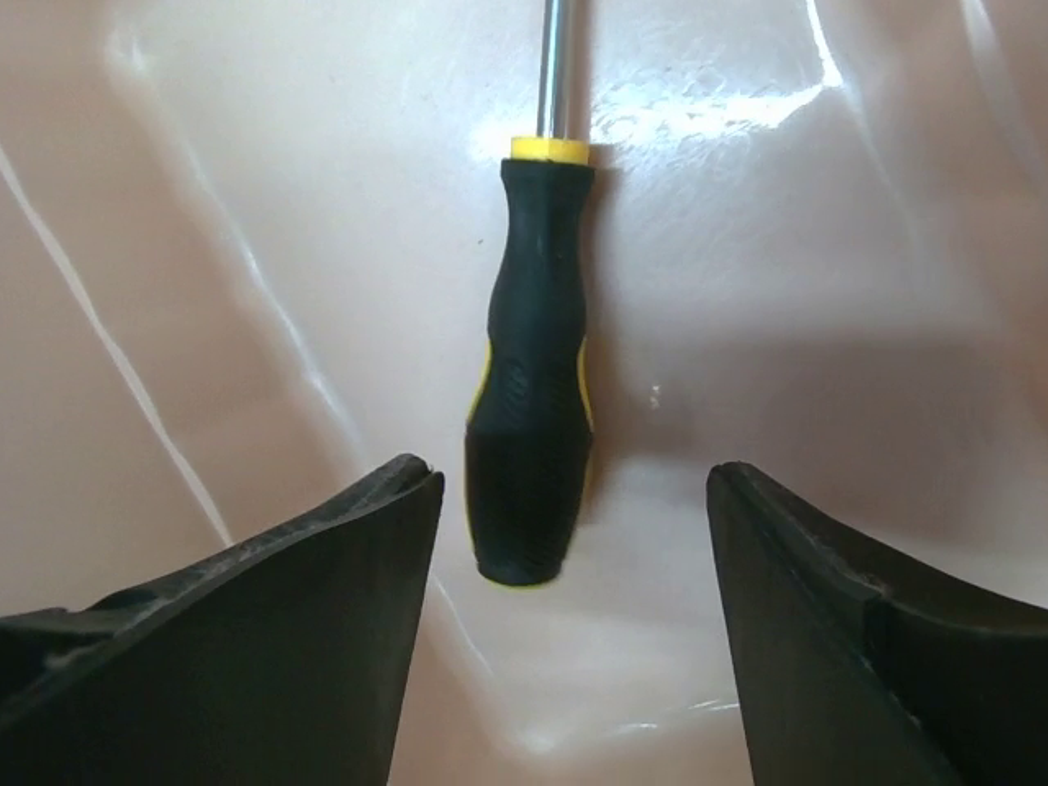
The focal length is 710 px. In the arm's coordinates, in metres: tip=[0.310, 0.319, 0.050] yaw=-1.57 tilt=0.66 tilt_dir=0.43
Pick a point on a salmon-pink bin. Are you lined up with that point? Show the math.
Salmon-pink bin: at (911, 297)
Spot straight below the gripper: (595, 449)
Gap right in the picture ~ 0.064 m
Gap up in the picture ~ 0.038 m
Picture right, in the arm's axes = (cos(yaw), sin(yaw)) = (cos(-1.57), sin(-1.57)) = (0.001, -1.000)
Picture up, in the arm's axes = (-sin(yaw), cos(yaw)) = (1.000, 0.001)
Move = gap right * picture right + gap up * picture up = 0.064 * (0.001, -1.000) + 0.038 * (1.000, 0.001) = (0.038, -0.064) m
Goal = tip + move = (0.310, 0.319) + (0.038, -0.064) = (0.348, 0.255) m
Distance to move = sqrt(0.038**2 + (-0.064)**2) = 0.074 m
Lined up (within 0.02 m)? 0.074 >= 0.02, so no
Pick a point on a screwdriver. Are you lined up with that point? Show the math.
Screwdriver: at (534, 359)
Spot straight below the gripper: (595, 449)
Gap right in the picture ~ -0.012 m
Gap up in the picture ~ 0.023 m
Picture right, in the arm's axes = (cos(yaw), sin(yaw)) = (cos(-1.57), sin(-1.57)) = (0.001, -1.000)
Picture up, in the arm's axes = (-sin(yaw), cos(yaw)) = (1.000, 0.001)
Move = gap right * picture right + gap up * picture up = -0.012 * (0.001, -1.000) + 0.023 * (1.000, 0.001) = (0.023, 0.012) m
Goal = tip + move = (0.310, 0.319) + (0.023, 0.012) = (0.333, 0.331) m
Distance to move = sqrt(0.023**2 + 0.012**2) = 0.026 m
Lined up (within 0.02 m)? 0.026 >= 0.02, so no
